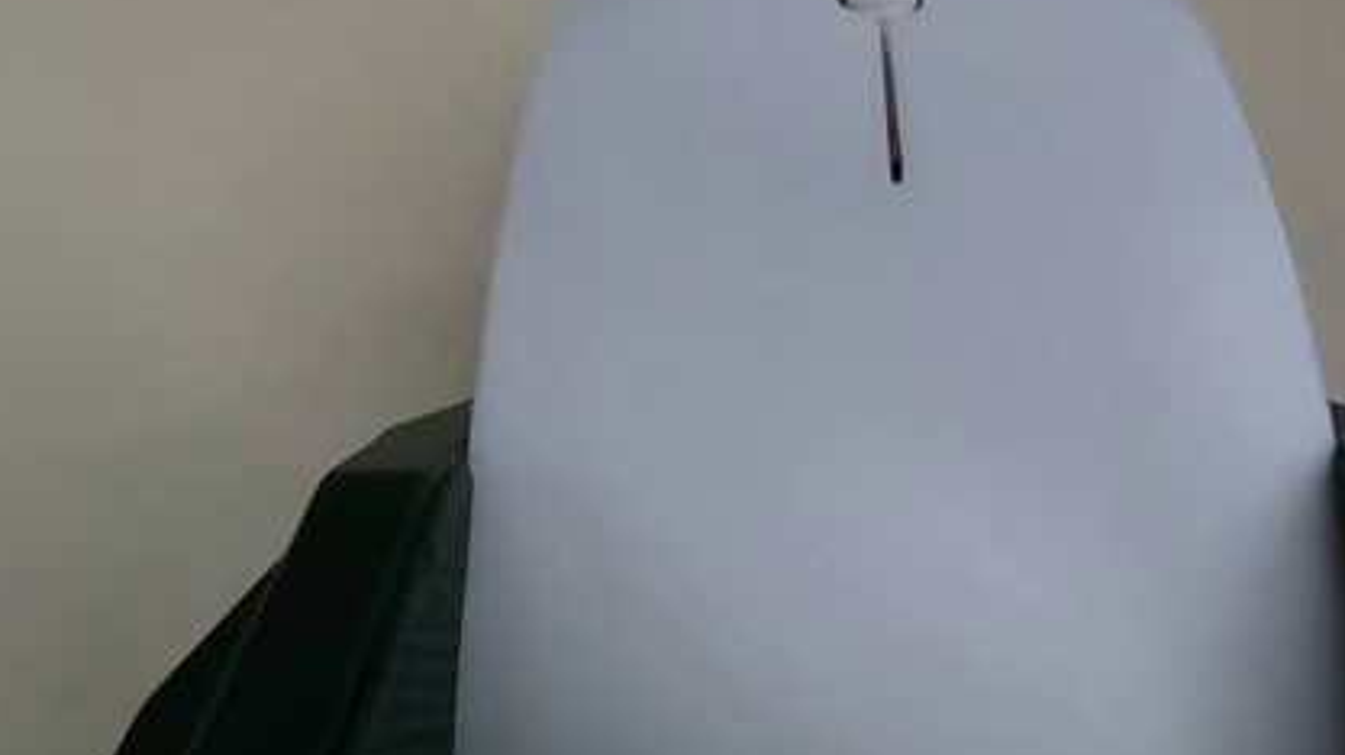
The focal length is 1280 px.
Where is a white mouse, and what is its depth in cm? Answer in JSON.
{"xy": [911, 721], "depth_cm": 6.9}
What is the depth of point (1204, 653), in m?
0.073
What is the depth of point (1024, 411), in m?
0.079
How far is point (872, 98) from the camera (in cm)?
9.7
